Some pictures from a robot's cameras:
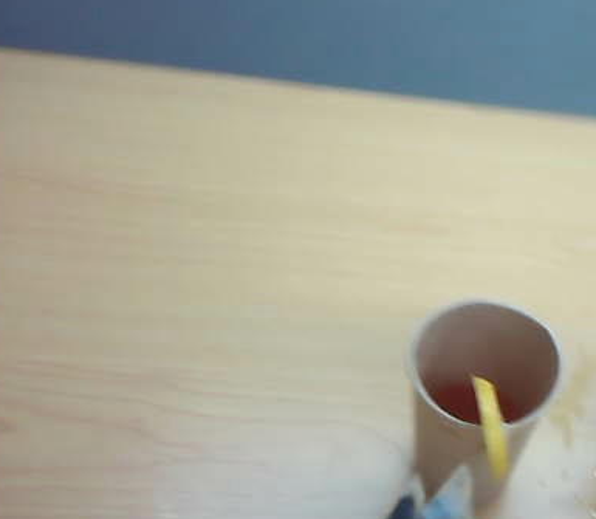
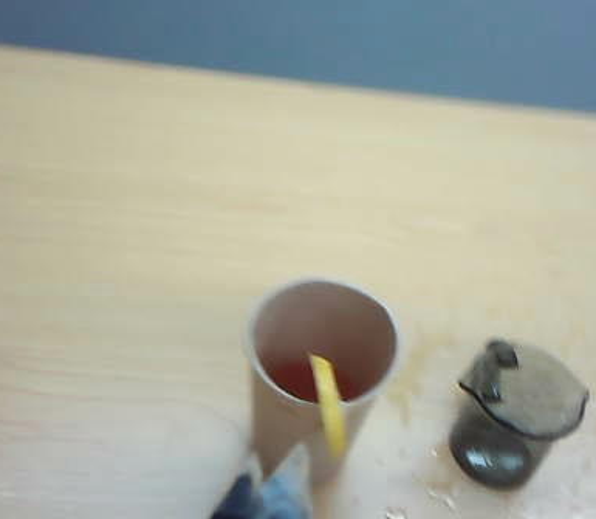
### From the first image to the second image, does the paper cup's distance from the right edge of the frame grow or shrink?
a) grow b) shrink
a

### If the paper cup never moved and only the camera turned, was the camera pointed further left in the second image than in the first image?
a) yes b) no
b

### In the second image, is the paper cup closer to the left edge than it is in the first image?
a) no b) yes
b

